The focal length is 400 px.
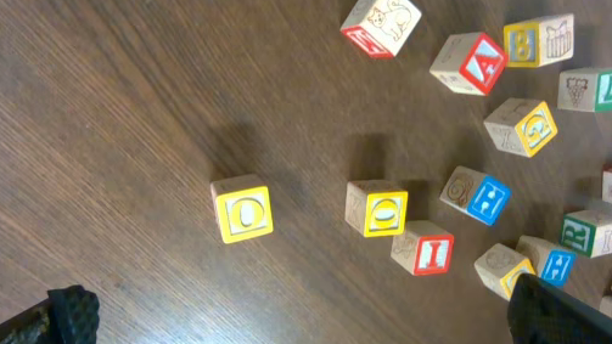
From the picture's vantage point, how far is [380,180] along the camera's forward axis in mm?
286

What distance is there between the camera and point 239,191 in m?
0.23

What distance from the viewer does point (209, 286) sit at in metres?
0.27

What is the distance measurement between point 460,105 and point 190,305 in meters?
0.24

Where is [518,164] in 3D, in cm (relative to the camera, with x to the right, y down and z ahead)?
(17.7, -0.6, 33.4)

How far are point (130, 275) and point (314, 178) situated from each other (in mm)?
135

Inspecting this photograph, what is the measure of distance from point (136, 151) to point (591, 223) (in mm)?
369

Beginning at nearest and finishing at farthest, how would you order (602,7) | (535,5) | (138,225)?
(138,225), (535,5), (602,7)

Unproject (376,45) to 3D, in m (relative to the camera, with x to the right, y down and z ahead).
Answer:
(0.042, -0.077, 0.240)

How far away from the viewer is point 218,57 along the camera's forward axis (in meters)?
0.23

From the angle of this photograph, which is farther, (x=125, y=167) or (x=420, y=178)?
(x=420, y=178)

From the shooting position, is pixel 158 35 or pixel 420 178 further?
pixel 420 178

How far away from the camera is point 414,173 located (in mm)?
300

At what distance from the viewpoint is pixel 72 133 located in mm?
216

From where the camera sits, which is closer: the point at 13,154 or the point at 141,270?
the point at 13,154

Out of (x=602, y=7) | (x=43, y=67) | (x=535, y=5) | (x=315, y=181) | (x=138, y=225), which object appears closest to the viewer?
(x=43, y=67)

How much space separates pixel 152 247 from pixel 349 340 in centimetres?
17.4

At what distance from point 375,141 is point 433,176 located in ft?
0.20

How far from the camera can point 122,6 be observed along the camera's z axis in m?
0.21

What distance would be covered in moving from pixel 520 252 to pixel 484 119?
128 mm

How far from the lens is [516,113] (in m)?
0.29

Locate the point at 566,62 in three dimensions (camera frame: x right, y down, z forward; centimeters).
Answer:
(21.1, -8.9, 32.5)

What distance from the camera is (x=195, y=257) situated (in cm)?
25.8
